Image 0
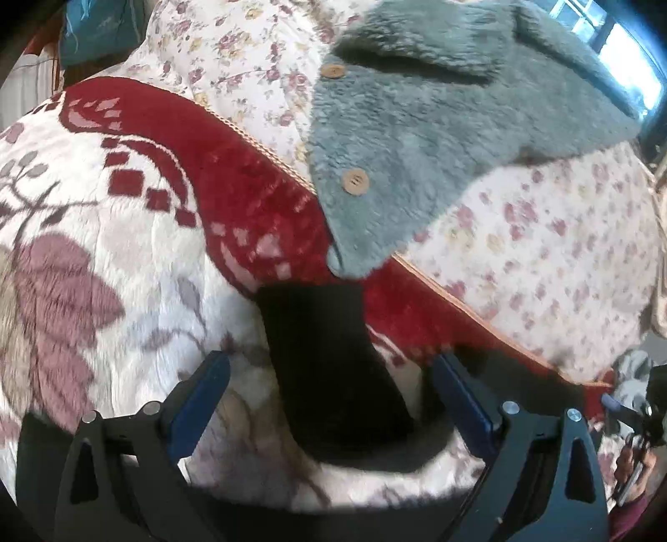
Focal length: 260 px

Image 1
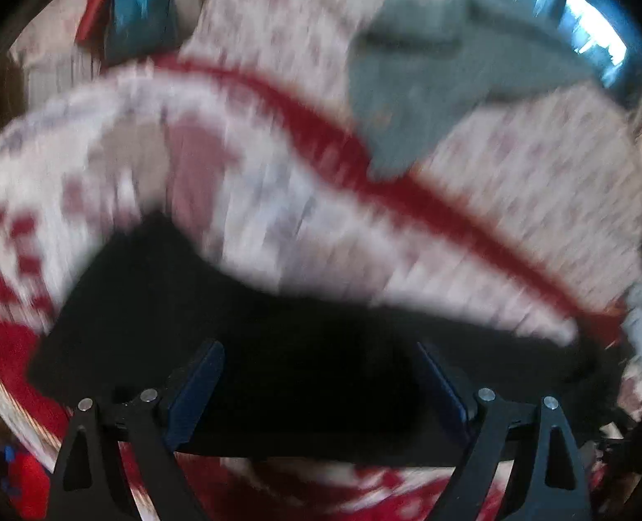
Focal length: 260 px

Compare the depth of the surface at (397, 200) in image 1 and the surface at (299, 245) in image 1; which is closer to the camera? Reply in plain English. That's the surface at (299, 245) in image 1.
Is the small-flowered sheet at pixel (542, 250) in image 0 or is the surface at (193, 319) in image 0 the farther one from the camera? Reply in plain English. The farther one is the small-flowered sheet at pixel (542, 250) in image 0.
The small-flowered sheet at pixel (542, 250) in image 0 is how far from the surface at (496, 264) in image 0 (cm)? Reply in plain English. Roughly 9.9 centimeters in a straight line.
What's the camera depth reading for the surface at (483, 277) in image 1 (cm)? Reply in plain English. Estimated at 31.0 centimeters.
